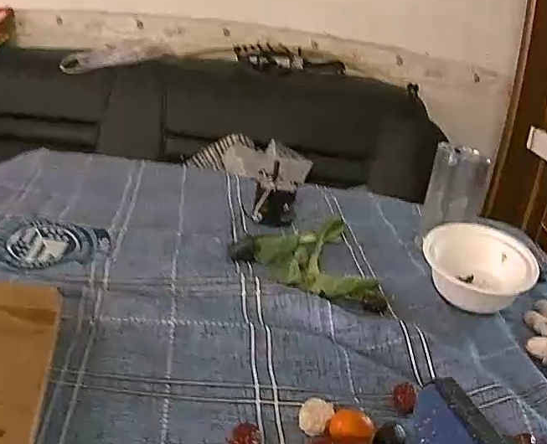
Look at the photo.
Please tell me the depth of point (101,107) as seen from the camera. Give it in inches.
Looks like 56.7 inches.
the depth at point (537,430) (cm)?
Roughly 37.2 centimeters from the viewpoint.
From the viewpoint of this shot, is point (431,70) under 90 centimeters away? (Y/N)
N
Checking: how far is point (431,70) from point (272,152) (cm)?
78.2 centimeters or so.
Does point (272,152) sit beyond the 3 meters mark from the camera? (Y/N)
N
